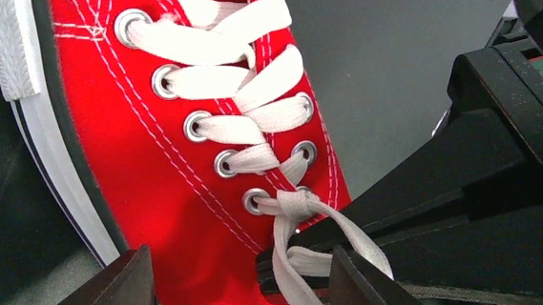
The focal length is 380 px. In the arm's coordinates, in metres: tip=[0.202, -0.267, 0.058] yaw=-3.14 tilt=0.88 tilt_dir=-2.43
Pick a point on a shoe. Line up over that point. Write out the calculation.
Shoe: pixel (156, 85)
Going straight down, the gripper lands at: (189, 255)
Gap right in the picture ~ -0.016 m
Gap up in the picture ~ 0.049 m
Picture right, in the arm's axes = (cos(yaw), sin(yaw)) = (cos(-3.14), sin(-3.14)) = (-1.000, -0.002)
Picture up, in the arm's axes = (-sin(yaw), cos(yaw)) = (0.002, -1.000)
Move = gap right * picture right + gap up * picture up = -0.016 * (-1.000, -0.002) + 0.049 * (0.002, -1.000) = (0.016, -0.049) m
New position = tip + move = (0.202, -0.267) + (0.016, -0.049) = (0.218, -0.316) m
Length of the move = sqrt(0.016**2 + (-0.049)**2) = 0.052 m
Lined up before moving (within 0.02 m)? 0.052 >= 0.02, so no
